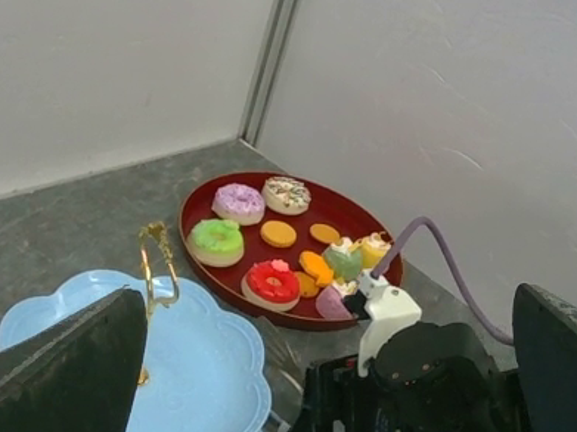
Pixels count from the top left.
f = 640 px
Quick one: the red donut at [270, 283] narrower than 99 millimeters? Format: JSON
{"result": true}
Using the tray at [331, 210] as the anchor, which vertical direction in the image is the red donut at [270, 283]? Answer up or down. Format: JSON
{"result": "down"}
